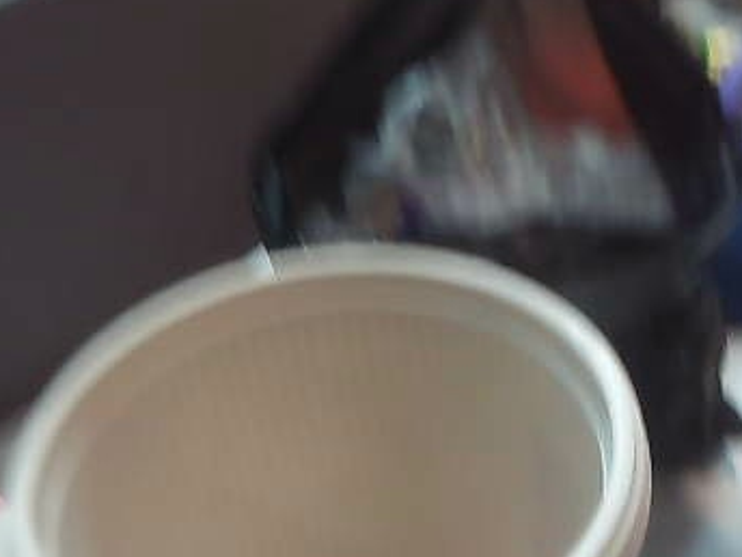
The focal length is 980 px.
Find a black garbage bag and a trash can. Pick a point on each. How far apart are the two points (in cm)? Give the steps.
Black garbage bag: at (529, 158), depth ≈ 57.7 cm
Trash can: at (324, 482), depth ≈ 53.4 cm
Gap across the image ≈ 21.9 cm
Depth gap = 57.7 - 53.4 = 4.3 cm
Distance = sqrt(gap across the image^2 + depth gap^2) = sqrt(21.9^2 + 4.3^2) = 22.3 cm
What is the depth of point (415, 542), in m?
0.547
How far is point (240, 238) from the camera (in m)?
0.919
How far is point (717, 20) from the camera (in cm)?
116.5
